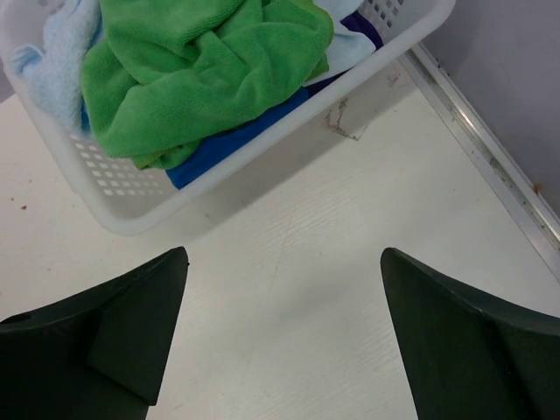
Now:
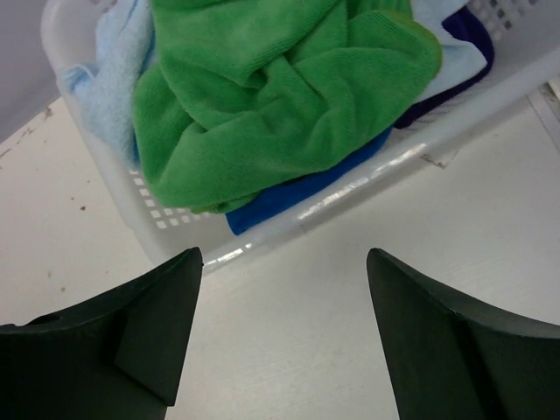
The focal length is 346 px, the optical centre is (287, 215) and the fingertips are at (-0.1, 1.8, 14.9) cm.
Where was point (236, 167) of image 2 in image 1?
[176, 112]
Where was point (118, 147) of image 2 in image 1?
[66, 114]
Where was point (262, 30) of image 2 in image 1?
[193, 10]
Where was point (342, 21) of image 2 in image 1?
[258, 6]
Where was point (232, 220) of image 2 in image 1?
[174, 175]
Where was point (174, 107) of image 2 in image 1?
[120, 74]
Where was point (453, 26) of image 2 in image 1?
[348, 23]
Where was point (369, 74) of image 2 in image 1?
[280, 41]
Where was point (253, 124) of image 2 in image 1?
[189, 76]
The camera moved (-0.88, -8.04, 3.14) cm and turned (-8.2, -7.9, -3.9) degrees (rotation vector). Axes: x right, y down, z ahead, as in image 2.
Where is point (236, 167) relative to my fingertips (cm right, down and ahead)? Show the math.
Same point in image 1: (176, 112)
Lens distortion: small
With the camera's turn undone = (176, 112) rotated by (8.2, 7.9, 3.9) degrees = (231, 54)
Parallax in y = 54 - 167 = -113 px
Pixels from centre = 54 - 215 = -161 px
Depth = (focal length × move down - pixels from centre × move ahead) / parallax = (346 × (-8.04) - (-161) × 3.14) / (-113) = (-2781.84 - (-505.54)) / (-113) = -2276.3 / (-113) = 20.1 cm
Right of the camera = (x - centre x) × depth / focal length = (236 - 287) × 20.1 / 346 = -3.0 cm
Down from the camera = (y - centre y) × depth / focal length = (167 - 215) × 20.1 / 346 = -2.8 cm
From the fingertips = (right, down, depth) - fingertips = (-3.0, -2.8, 20.1) - (-0.1, 1.8, 14.9) = (-2.9, -4.6, 5.2) cm
Is that point where the fingertips would close? no
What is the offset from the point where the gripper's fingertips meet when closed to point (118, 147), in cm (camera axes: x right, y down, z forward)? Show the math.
Same point in image 1: (66, 114)
Lens distortion: small
With the camera's turn undone = (66, 114) rotated by (8.2, 7.9, 3.9) degrees = (127, 54)
Parallax in y = 54 - 147 = -93 px
Pixels from centre = 54 - 215 = -161 px
Depth = (focal length × move down - pixels from centre × move ahead) / parallax = (346 × (-8.04) - (-161) × 3.14) / (-93) = (-2781.84 - (-505.54)) / (-93) = -2276.3 / (-93) = 24.5 cm
Right of the camera = (x - centre x) × depth / focal length = (118 - 287) × 24.5 / 346 = -12.0 cm
Down from the camera = (y - centre y) × depth / focal length = (147 - 215) × 24.5 / 346 = -4.8 cm
From the fingertips = (right, down, depth) - fingertips = (-12.0, -4.8, 24.5) - (-0.1, 1.8, 14.9) = (-11.9, -6.6, 9.6) cm
Is that point where the fingertips would close? no
